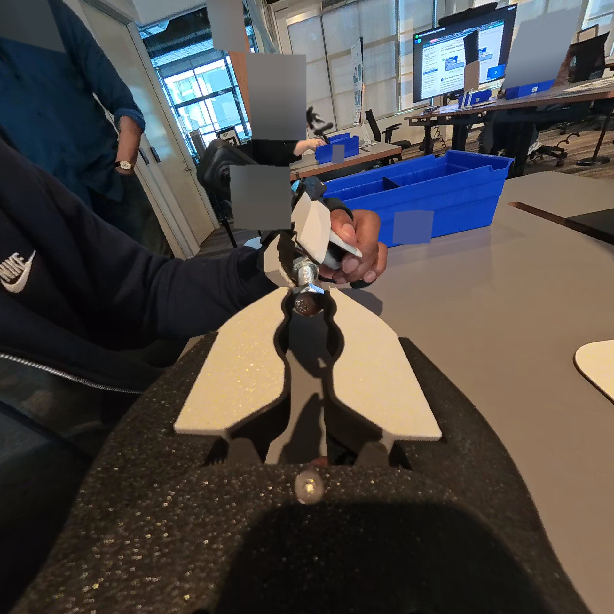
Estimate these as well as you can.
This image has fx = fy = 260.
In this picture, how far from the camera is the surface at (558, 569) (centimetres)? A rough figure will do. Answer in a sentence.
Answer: Relative to the camera, the surface at (558, 569) sits at a depth of 4 cm.
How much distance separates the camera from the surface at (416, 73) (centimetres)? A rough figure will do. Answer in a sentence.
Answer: The z-distance from the camera to the surface at (416, 73) is 427 cm.
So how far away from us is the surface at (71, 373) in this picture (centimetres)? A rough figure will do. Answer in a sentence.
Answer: The distance between the camera and the surface at (71, 373) comes out to 24 cm.
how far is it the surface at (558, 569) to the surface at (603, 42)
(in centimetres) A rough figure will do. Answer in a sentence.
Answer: The segment joining the surface at (558, 569) and the surface at (603, 42) has a length of 462 cm.
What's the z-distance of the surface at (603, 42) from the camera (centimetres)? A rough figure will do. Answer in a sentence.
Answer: The distance between the lens and the surface at (603, 42) is 253 cm.
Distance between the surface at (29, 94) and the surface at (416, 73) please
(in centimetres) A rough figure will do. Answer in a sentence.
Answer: distance from the surface at (29, 94) to the surface at (416, 73) is roughly 538 cm
